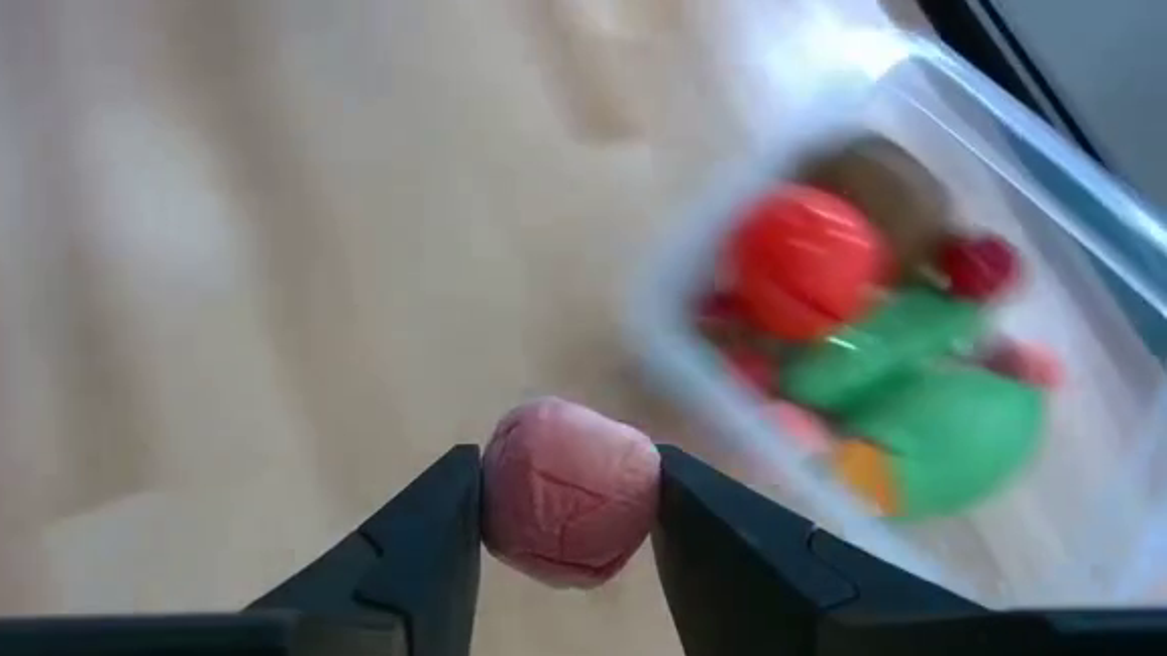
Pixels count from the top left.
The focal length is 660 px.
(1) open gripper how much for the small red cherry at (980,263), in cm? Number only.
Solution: 3
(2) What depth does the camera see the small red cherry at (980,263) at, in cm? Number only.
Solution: 25
